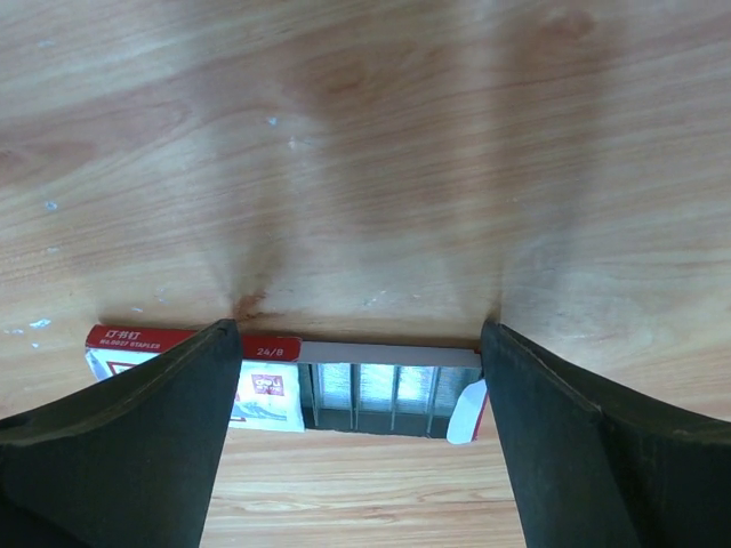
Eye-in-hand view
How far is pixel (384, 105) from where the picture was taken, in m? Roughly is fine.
around 0.11 m

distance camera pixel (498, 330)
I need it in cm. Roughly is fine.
around 13 cm

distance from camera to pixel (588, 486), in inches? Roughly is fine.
around 3 in

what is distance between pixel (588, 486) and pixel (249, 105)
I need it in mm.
around 99 mm

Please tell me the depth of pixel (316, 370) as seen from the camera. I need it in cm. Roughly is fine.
around 15 cm

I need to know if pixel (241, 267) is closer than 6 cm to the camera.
no

